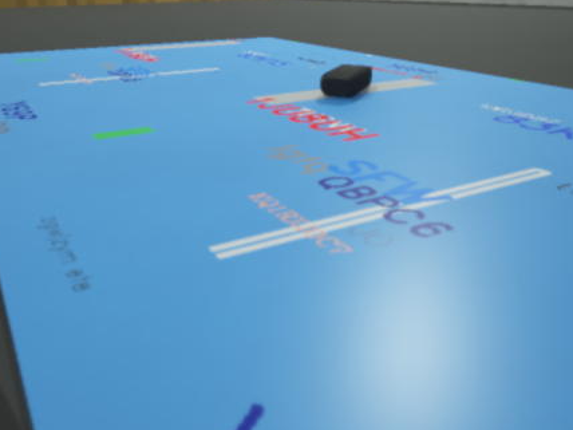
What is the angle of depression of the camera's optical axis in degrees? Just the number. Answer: 23
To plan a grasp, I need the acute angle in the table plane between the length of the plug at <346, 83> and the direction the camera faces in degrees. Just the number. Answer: 21
